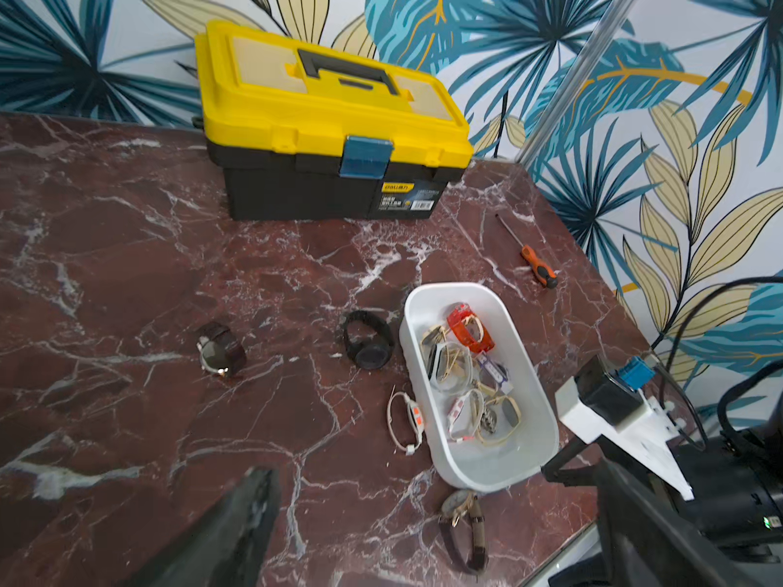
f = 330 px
How far does the hand have to reach forward to get level with the storage box @ (336, 133) in centimeters? Use a full sentence. The along-axis distance from the fingertips to the storage box @ (336, 133) works out to 38.1 centimeters.
Compute the distance along the gripper's forward axis from the finger tips to the brown-strapped watch @ (460, 504). Use centimeters. Use a full sentence. Along where the gripper points, the separation between its tips and the brown-strapped watch @ (460, 504) is 16.7 centimeters.
Quick one: in the hand's frame, is the storage box @ (336, 133) up or down from the tool line, and how far in centimeters? Use a full sentence. Aligning the fingers with the storage box @ (336, 133), as seen in the wrist camera, takes a vertical move of 6.9 centimeters up.
can u tell if the brown-strapped watch @ (460, 504) is left or right of gripper
Use a full sentence. For alignment with the brown-strapped watch @ (460, 504), the direction of travel is right.
Where's the storage box @ (336, 133) relative to the claw, left or right? Use a full sentence. Relative to the end effector, the storage box @ (336, 133) falls on the left.
